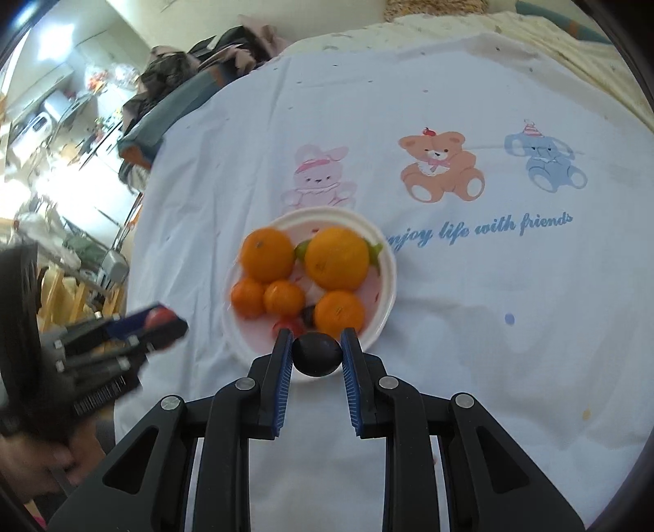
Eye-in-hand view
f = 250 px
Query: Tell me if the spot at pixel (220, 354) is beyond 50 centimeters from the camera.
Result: no
